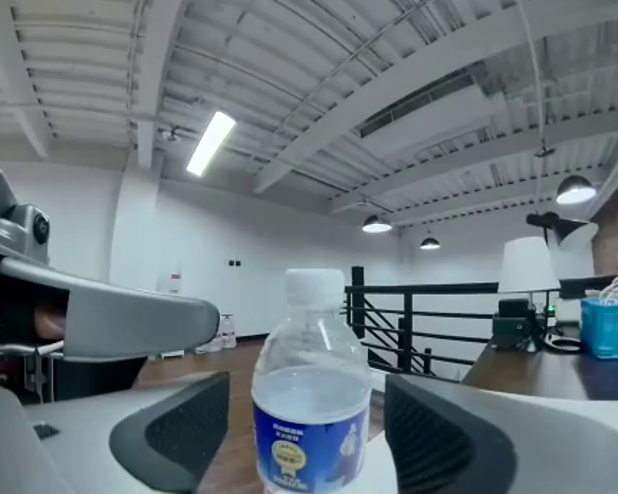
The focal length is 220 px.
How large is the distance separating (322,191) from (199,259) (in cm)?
258.0

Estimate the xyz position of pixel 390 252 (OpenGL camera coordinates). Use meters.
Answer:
(2.139, -0.113, -5.530)

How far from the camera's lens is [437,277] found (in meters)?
4.929

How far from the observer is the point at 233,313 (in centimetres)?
316.9

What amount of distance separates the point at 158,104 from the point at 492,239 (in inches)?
241.11

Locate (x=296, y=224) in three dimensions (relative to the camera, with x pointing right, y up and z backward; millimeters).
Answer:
(-228, 418, -4054)

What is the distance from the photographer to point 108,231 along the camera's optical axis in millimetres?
2399

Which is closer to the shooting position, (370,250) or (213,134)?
(213,134)

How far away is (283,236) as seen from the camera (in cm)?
386.9

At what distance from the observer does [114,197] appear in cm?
246.2

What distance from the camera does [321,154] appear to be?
3.029m

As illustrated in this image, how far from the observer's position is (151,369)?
1939 mm

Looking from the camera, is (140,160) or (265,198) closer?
(140,160)

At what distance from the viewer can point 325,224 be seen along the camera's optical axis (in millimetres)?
4445

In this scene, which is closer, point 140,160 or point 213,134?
point 213,134

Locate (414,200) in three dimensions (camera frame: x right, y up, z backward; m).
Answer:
(2.235, 1.021, -4.347)

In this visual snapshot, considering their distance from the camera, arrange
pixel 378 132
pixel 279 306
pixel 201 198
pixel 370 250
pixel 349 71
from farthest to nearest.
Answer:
pixel 370 250
pixel 279 306
pixel 201 198
pixel 378 132
pixel 349 71

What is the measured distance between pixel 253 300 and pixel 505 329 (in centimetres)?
325.5

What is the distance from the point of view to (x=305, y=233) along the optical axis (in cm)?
413.5

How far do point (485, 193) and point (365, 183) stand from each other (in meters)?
2.385

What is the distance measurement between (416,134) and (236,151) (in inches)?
90.26

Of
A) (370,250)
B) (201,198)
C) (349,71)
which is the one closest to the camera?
(349,71)

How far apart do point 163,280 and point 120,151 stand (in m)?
2.007
